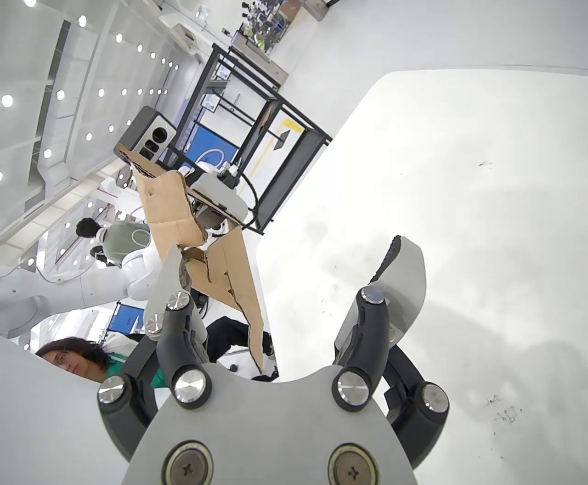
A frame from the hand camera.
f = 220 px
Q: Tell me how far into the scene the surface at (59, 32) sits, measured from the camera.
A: I'd say 2.65 m.
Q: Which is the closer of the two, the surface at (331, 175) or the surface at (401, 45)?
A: Closer: the surface at (331, 175)
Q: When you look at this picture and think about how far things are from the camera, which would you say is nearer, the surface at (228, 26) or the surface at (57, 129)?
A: Pretty sure it's the surface at (57, 129).
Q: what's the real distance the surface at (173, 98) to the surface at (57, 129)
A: Looks like 2.55 m.
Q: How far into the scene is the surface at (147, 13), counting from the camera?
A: Roughly 3.92 m.
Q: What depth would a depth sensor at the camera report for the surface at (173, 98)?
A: Estimated at 5.18 m.
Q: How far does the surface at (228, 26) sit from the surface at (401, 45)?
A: Roughly 4.30 m.
